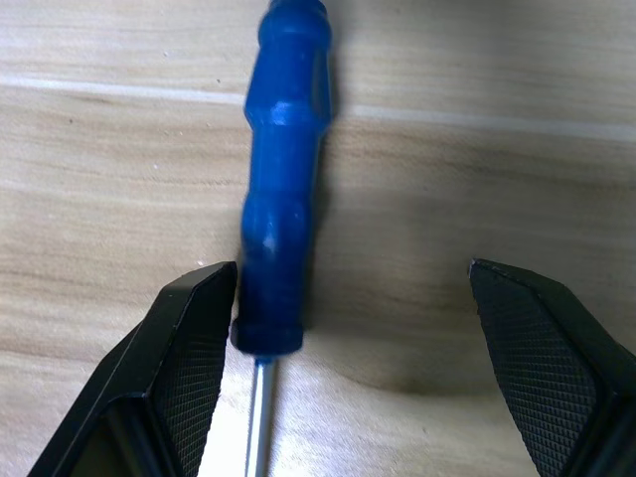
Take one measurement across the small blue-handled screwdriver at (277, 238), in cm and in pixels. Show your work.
True size ≈ 1.8 cm
Opposite edges: (242, 236), (311, 240)
Apparent size = √((311 − 242)² + (240 − 236)²) = 69 px
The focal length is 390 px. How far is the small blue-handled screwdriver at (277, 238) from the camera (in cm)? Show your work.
Depth = focal length × true size / apparent size = 390 × 1.8 / 69 = 10.2 cm
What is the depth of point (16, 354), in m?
0.122
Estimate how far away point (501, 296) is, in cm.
8.7
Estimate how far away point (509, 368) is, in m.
0.083
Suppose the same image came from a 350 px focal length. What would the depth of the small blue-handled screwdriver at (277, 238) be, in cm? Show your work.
Depth = focal length × true size / apparent size = 350 × 1.8 / 69 = 9.1 cm
